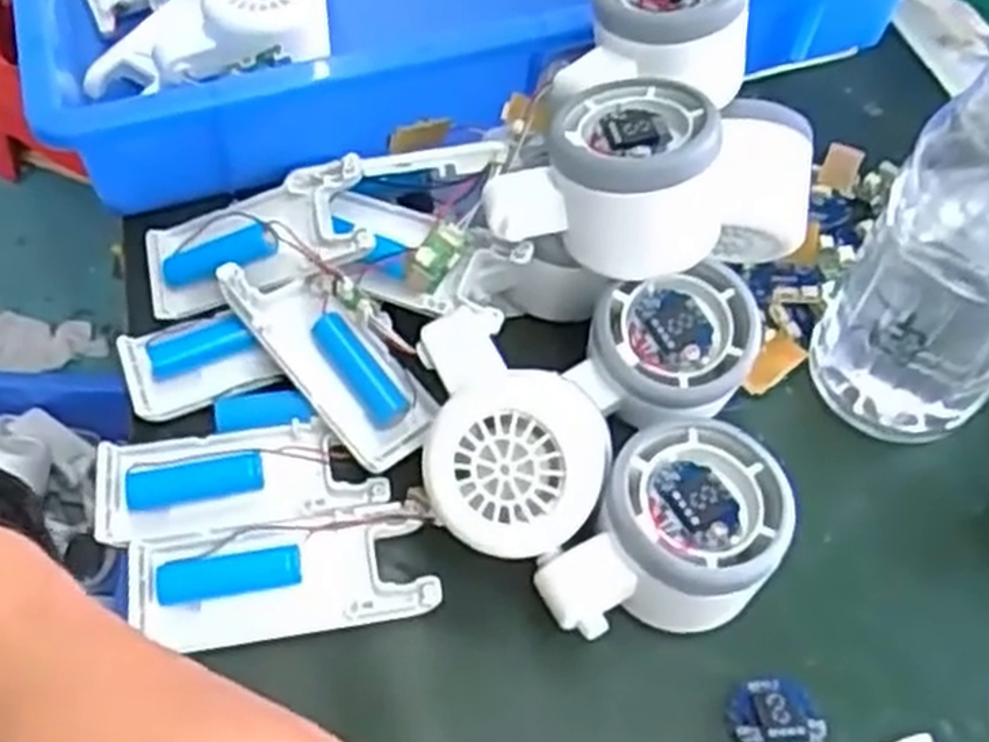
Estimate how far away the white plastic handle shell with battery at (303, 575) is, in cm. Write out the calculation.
Edges: (137, 629), (437, 577)
Real span ≈ 10.7 cm
Span in pixels = √((437 − 137)² + (629 − 577)²) = 304 px
Focal length ≈ 1030 px
Distance = focal length × real span ÷ span in pixels = 1030 × 10.7 ÷ 304 = 36.3 cm
